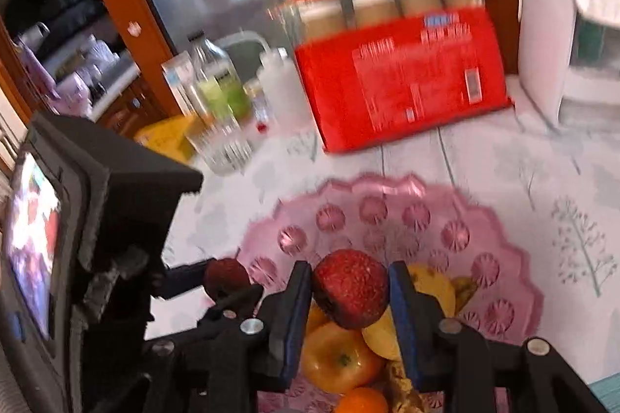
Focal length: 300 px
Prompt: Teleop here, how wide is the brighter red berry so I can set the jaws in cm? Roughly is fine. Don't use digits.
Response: three centimetres

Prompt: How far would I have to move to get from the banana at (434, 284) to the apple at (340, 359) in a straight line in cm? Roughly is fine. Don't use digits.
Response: nine centimetres

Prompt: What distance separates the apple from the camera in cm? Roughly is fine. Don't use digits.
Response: twenty centimetres

